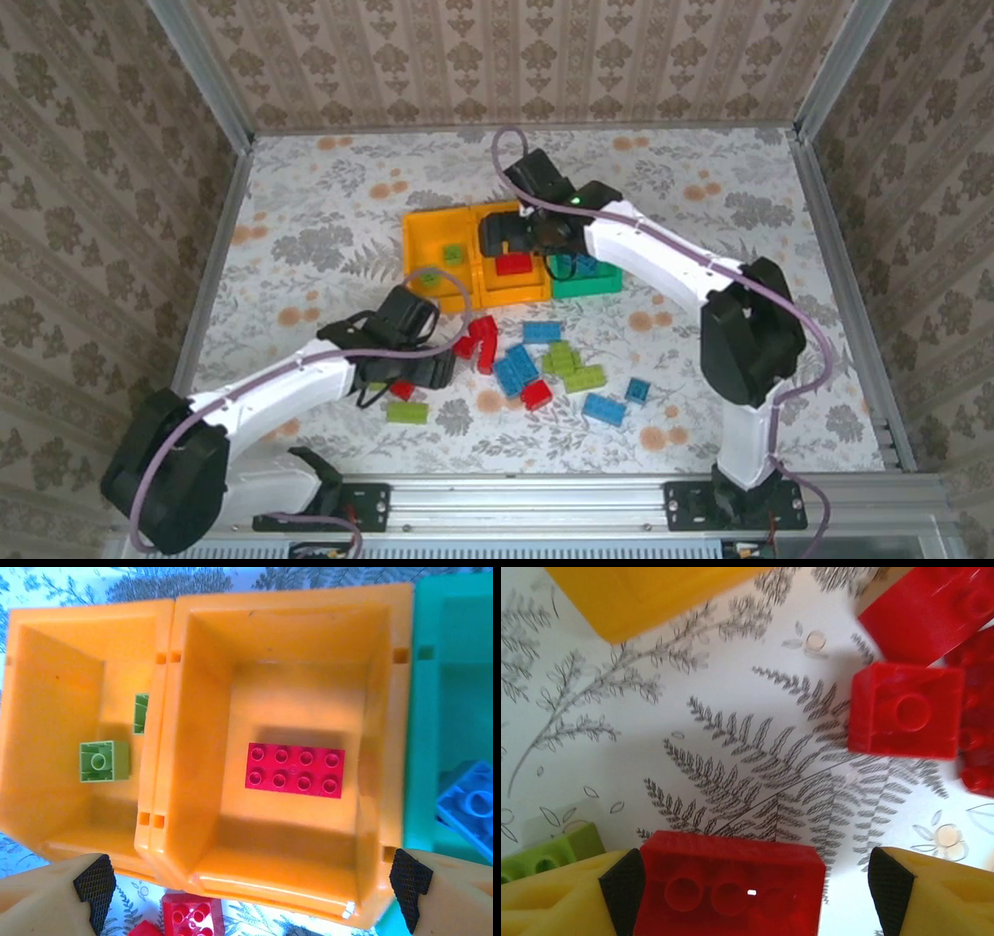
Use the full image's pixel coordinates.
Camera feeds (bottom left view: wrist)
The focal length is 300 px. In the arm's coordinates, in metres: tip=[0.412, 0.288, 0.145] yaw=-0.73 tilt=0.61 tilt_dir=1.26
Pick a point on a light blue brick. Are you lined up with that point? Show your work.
Light blue brick: at (469, 806)
Spot straight below the gripper: (298, 819)
Error right in the image ≈ 0.091 m
Error up in the image ≈ 0.013 m
Image right, in the arm's axes = (cos(yaw), sin(yaw)) = (cos(-0.73), sin(-0.73)) = (0.745, -0.667)
Image up, in the arm's axes = (-sin(yaw), cos(yaw)) = (0.667, 0.745)
Move = error right × image right + error up × image up = 0.091 × (0.745, -0.667) + 0.013 × (0.667, 0.745) = (0.076, -0.051) m
Target = tip + move = (0.412, 0.288) + (0.076, -0.051) = (0.488, 0.237) m
Length of the move = √(0.076² + (-0.051)²) = 0.092 m
Lined up (within 0.02 m)? 0.092 ≥ 0.02, so no
